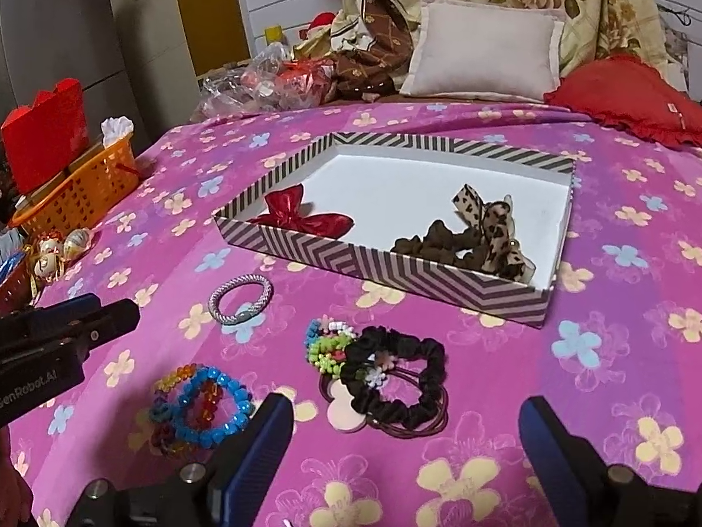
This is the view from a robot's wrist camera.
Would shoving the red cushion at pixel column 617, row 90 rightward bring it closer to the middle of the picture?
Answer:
no
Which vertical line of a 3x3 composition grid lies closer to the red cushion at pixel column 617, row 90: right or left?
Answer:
right
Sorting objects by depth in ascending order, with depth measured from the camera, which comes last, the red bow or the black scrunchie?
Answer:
the red bow
